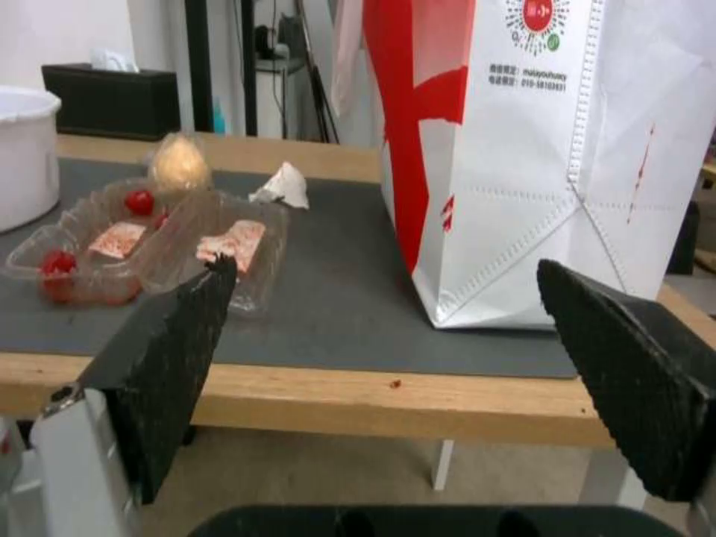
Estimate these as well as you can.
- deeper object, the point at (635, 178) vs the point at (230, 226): the point at (230, 226)
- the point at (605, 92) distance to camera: 26.9cm
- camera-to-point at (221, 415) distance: 25.9cm
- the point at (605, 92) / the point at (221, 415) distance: 33.5cm
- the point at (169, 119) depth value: 79.4cm
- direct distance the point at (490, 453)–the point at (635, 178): 111.9cm
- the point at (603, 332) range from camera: 9.2cm
